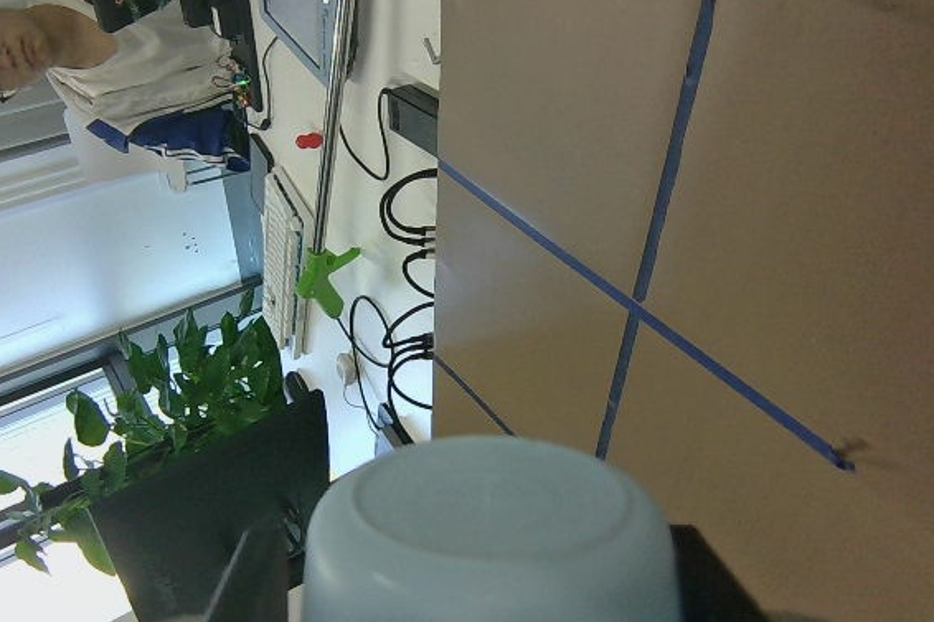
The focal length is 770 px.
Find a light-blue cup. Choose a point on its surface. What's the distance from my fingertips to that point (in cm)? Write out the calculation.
Where the fingertips would meet: at (465, 558), depth ≈ 16.0 cm
Light-blue cup: at (469, 555), depth ≈ 12.8 cm
Forward = object depth − fingertip depth = 12.8 − 16.0 = -3.2 cm
Right of the fingertips ≈ -0.2 cm
Down from the fingertips ≈ -1.2 cm
Straight-line distance = √(forward² + right² + down²) = √((-3.2)² + (-0.2)² + (-1.2)²) = 3.4 cm
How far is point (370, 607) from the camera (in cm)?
12.5
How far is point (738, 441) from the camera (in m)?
0.49
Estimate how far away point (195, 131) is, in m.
1.60
